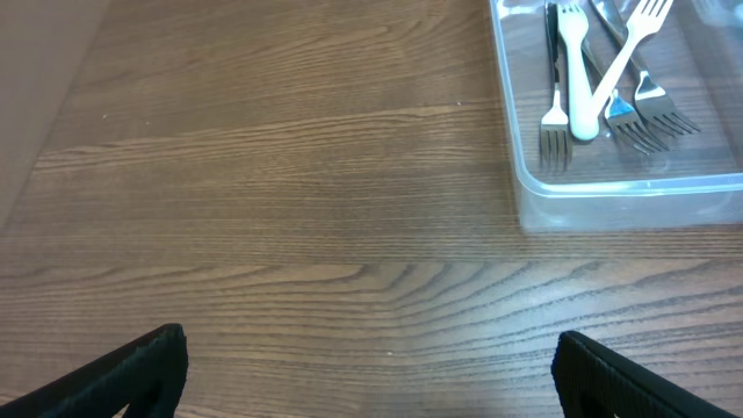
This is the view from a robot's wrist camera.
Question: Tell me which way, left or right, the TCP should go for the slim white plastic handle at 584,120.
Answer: Right.

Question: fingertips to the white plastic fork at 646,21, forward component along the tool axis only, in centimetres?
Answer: Approximately 32cm.

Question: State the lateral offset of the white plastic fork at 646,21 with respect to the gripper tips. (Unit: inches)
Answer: Right: 10in.

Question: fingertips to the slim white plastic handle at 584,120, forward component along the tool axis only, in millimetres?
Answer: Approximately 253mm.

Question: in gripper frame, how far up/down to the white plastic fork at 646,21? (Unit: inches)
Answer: Up: 3in.

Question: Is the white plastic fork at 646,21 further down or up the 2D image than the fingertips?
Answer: Up.

